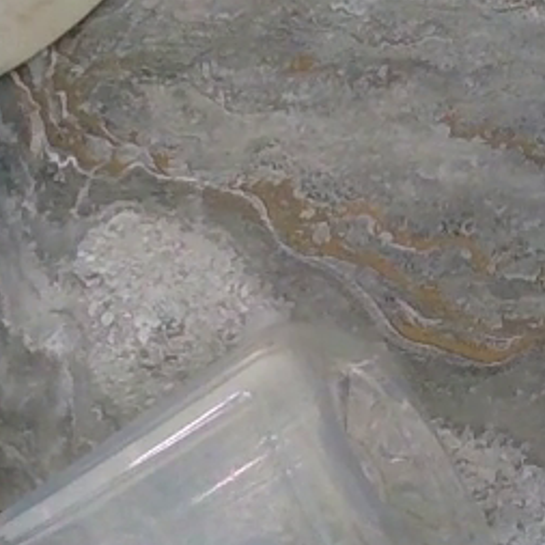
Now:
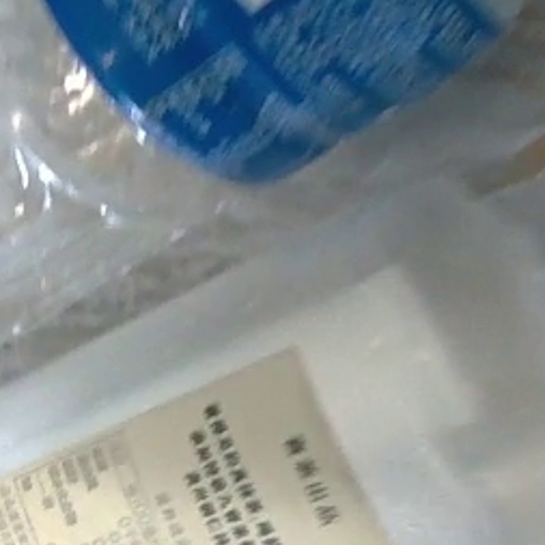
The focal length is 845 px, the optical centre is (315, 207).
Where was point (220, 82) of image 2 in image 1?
out of view
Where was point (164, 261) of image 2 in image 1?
out of view
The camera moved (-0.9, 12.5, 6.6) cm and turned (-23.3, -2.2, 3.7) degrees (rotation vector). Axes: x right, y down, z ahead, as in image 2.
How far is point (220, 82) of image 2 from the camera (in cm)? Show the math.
In image 1: out of view, so can't triangulate
Depth ≈ 10.7 cm
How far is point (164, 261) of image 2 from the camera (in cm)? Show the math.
In image 1: out of view, so can't triangulate
Depth ≈ 17.8 cm
